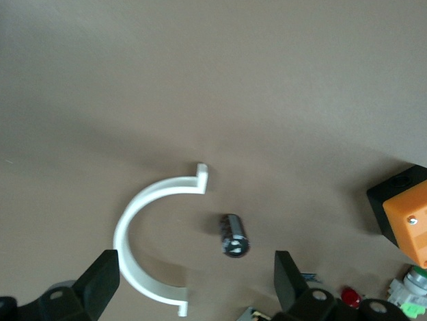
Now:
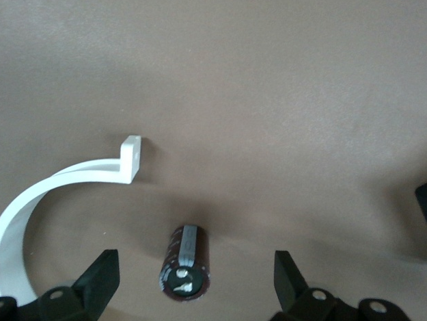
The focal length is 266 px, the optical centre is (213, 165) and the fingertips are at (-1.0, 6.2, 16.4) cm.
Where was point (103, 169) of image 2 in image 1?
[185, 185]
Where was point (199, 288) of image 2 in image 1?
[244, 250]
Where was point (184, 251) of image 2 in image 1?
[235, 231]
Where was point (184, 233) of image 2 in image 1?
[230, 220]
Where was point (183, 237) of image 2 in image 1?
[231, 223]
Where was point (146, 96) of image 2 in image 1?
[208, 140]
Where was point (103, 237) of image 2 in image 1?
[180, 225]
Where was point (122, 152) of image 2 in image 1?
[199, 176]
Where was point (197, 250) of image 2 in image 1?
[241, 230]
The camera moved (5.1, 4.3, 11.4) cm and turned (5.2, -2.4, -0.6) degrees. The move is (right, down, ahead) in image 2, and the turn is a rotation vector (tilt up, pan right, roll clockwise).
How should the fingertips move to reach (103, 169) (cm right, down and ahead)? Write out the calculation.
Match in image 1: (185, 185)
Lens distortion: small
With the camera's turn undone = (185, 185) rotated by (-5.2, 2.4, 0.6) degrees = (196, 209)
Parallax in x = 196 - 103 = 93 px
Pixels from centre = 196 - 213 = -17 px
Depth = (focal length * move right - pixels from centre * move ahead) / parallax = (266 * 5.1 - (-17) * 11.4) / 93 = (1356.6 - (-193.8)) / 93 = 1550.4 / 93 = 16.7 cm
Right of the camera = (x - centre x) * depth / focal length = (103 - 213) * 16.7 / 266 = -6.9 cm
Down from the camera = (y - centre y) * depth / focal length = (169 - 165) * 16.7 / 266 = 0.3 cm
From the fingertips = (right, down, depth) - fingertips = (-6.9, 0.3, 16.7) - (-1.0, 6.2, 16.4) = (-5.9, -5.9, 0.3) cm
Between the fingers? no
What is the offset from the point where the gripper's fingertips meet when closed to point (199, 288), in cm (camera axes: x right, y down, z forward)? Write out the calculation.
Match in image 1: (244, 250)
Lens distortion: small
With the camera's turn undone = (244, 250) rotated by (-5.2, 2.4, 0.6) degrees = (256, 278)
Parallax in x = 256 - 199 = 57 px
Pixels from centre = 256 - 213 = 43 px
Depth = (focal length * move right - pixels from centre * move ahead) / parallax = (266 * 5.1 - 43 * 11.4) / 57 = (1356.6 - 490.2) / 57 = 866.4 / 57 = 15.2 cm
Right of the camera = (x - centre x) * depth / focal length = (199 - 213) * 15.2 / 266 = -0.8 cm
Down from the camera = (y - centre y) * depth / focal length = (288 - 165) * 15.2 / 266 = 7.0 cm
From the fingertips = (right, down, depth) - fingertips = (-0.8, 7.0, 15.2) - (-1.0, 6.2, 16.4) = (0.2, 0.8, -1.2) cm
Between the fingers? yes
